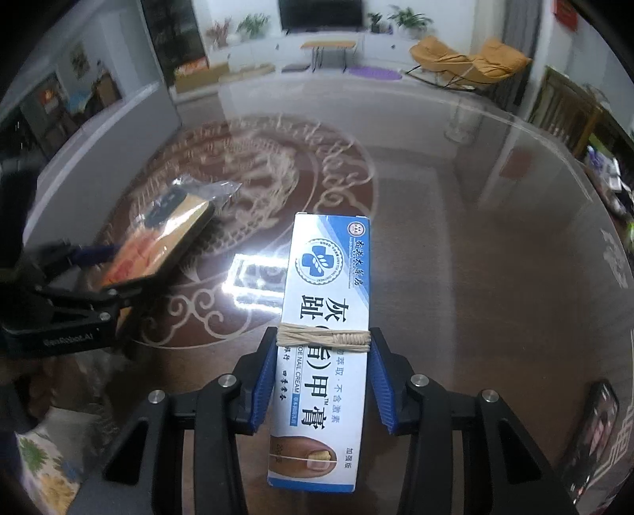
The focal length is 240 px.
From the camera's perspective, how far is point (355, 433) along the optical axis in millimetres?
88

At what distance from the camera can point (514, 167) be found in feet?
0.71

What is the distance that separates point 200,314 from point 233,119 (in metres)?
0.30

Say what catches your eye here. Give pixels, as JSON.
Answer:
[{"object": "phone", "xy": [594, 432]}]

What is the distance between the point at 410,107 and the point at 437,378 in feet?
1.16

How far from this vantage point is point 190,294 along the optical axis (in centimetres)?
16.3

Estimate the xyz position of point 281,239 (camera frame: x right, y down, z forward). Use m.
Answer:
(-0.029, -0.024, 0.180)

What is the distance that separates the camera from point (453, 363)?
12.8cm

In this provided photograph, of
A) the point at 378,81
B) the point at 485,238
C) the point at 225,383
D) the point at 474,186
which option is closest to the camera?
the point at 225,383

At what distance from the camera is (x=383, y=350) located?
0.318ft

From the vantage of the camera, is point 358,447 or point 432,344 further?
point 432,344

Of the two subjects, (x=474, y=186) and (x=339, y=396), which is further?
(x=474, y=186)

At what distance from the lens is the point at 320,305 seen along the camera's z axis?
111 mm

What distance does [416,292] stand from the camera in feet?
0.50

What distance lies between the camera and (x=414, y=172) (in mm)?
210

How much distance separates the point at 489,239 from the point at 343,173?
142 millimetres

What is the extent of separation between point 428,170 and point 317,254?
6.58 inches

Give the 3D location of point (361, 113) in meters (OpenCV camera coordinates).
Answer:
(0.055, -0.212, 0.274)
